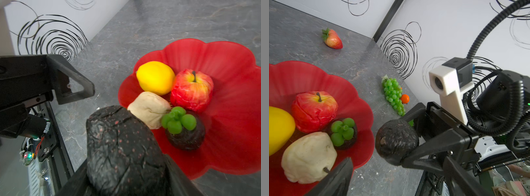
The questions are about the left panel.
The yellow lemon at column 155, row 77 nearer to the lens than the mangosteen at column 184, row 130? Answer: no
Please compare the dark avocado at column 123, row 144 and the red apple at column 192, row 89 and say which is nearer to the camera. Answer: the dark avocado
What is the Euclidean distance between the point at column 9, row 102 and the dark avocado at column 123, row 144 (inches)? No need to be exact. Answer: 6 in
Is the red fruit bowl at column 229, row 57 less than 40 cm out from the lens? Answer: yes
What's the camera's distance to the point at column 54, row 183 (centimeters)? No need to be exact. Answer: 27 cm
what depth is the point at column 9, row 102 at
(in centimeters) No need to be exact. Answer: 12 cm
